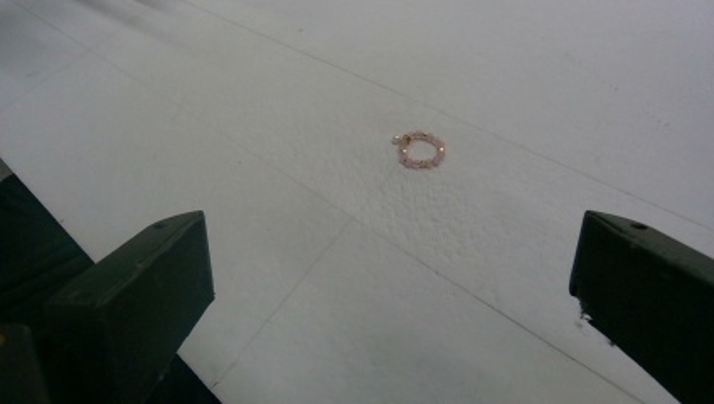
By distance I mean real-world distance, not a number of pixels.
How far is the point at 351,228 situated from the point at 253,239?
5.6cm

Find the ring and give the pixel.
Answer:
[420,150]

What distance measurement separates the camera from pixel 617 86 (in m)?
0.228

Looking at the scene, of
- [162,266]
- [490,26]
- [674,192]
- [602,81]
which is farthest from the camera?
[490,26]

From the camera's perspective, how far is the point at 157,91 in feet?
0.936

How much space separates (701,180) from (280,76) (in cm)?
26.5

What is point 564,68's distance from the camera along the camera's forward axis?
9.47 inches

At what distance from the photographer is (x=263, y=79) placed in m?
0.275

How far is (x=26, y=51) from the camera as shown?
335mm

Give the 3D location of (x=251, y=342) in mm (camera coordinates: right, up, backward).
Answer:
(-52, -70, -180)

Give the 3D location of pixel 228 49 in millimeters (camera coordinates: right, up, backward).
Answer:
(-105, 125, -300)

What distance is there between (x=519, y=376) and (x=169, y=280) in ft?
0.492

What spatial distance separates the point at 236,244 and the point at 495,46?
0.726 feet

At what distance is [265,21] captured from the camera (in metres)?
0.312

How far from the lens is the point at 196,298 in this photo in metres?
0.083

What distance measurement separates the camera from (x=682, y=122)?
209 mm

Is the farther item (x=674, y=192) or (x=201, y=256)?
(x=674, y=192)

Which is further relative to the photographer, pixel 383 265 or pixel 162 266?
pixel 383 265
